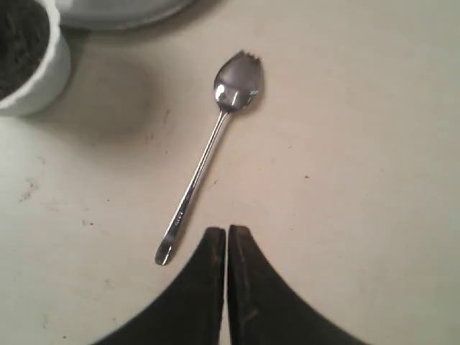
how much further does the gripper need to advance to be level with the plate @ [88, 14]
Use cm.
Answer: 25.5 cm
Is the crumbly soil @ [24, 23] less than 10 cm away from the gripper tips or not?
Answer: nope
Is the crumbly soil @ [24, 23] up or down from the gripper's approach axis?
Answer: up
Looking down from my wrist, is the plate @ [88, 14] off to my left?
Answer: yep
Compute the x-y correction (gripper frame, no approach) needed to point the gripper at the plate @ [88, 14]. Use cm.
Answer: left: 12.6 cm, up: 7.9 cm
